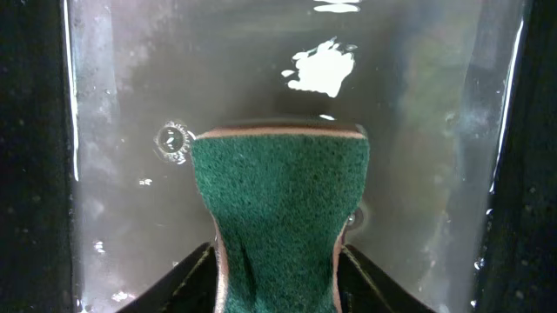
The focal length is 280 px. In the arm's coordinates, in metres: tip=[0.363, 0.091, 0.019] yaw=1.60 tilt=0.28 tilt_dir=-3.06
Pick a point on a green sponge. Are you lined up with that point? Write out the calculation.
Green sponge: pixel (281, 174)
Going straight down, the gripper lands at: (275, 259)
Gap right in the image ≈ 0.002 m
Gap up in the image ≈ 0.030 m
Image right, in the arm's axes = (cos(yaw), sin(yaw)) = (cos(1.60), sin(1.60)) = (-0.029, 1.000)
Image up, in the arm's axes = (-sin(yaw), cos(yaw)) = (-1.000, -0.029)
Move = gap right · image right + gap up · image up = 0.002 · (-0.029, 1.000) + 0.030 · (-1.000, -0.029) = (-0.030, 0.001) m
Goal = tip + move = (0.363, 0.091) + (-0.030, 0.001) = (0.333, 0.092) m
Distance to move = √((-0.030)² + 0.001²) = 0.030 m
Lined up (within 0.02 m)? 0.030 ≥ 0.02, so no
